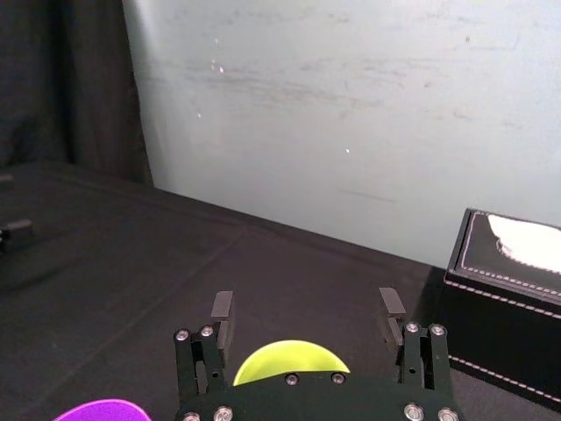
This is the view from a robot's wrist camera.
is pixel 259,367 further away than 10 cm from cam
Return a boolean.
true

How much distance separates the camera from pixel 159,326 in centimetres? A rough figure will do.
34 cm

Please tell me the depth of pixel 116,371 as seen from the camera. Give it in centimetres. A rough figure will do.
29 cm

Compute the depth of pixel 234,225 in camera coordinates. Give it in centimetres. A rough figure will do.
51 cm

